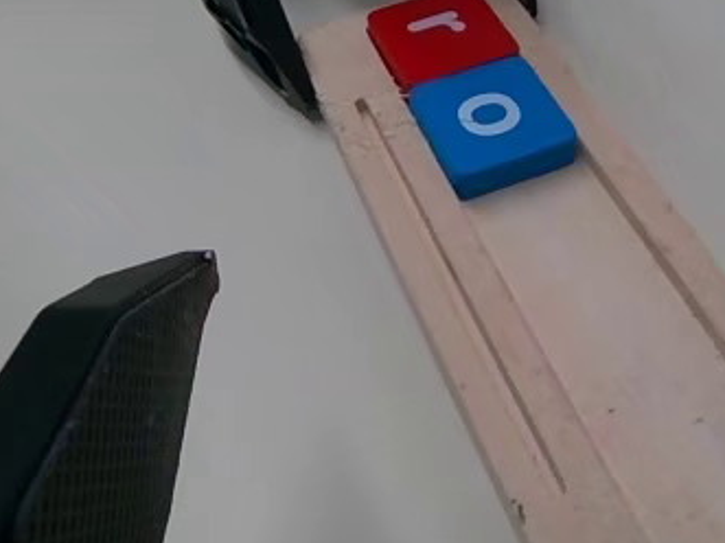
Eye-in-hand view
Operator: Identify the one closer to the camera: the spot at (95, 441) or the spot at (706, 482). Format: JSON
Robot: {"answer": "spot at (95, 441)"}
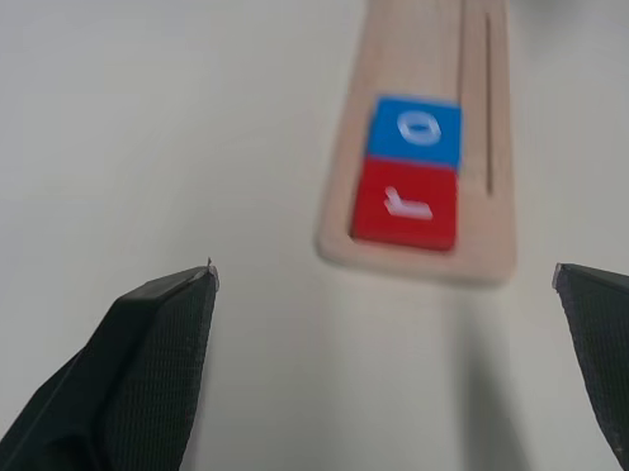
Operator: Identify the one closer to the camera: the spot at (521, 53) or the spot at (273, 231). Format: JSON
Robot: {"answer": "spot at (273, 231)"}
